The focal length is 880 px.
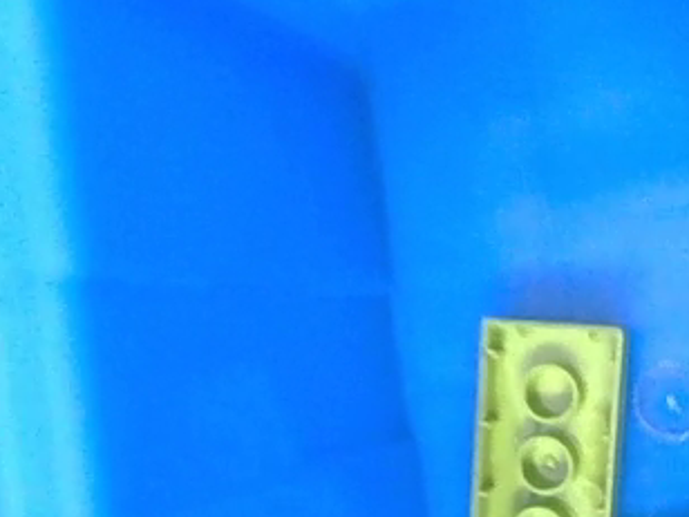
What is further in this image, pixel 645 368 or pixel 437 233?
pixel 437 233

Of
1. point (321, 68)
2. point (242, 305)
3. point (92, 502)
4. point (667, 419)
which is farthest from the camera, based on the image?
point (321, 68)

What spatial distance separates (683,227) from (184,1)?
113 millimetres

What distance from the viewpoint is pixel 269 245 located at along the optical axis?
0.174 meters

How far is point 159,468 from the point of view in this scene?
13.4 centimetres

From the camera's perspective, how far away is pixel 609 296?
7.68 inches

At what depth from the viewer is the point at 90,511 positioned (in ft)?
0.401

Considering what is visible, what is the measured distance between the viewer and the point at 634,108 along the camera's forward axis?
196 mm

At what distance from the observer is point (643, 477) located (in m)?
0.189

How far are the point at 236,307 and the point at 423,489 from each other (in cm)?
8.1

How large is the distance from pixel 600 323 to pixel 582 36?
0.066m

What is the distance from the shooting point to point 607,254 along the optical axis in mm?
196

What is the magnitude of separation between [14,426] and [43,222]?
2.9 cm

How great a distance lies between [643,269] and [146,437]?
116mm

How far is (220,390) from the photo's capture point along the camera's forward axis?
5.95 inches

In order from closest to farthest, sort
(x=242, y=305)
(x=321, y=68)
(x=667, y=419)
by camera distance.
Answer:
(x=242, y=305), (x=667, y=419), (x=321, y=68)

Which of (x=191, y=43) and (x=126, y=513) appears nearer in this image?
(x=126, y=513)

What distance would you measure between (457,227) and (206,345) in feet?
0.276

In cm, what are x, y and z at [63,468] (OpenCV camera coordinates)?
(-3.9, 3.0, 12.4)

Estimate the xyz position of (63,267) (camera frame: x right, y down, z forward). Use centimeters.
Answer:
(-3.9, 0.2, 12.7)

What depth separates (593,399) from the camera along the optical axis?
187 millimetres

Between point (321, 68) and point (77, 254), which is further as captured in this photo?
point (321, 68)

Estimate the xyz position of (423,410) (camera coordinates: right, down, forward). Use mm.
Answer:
(20, 38, 214)
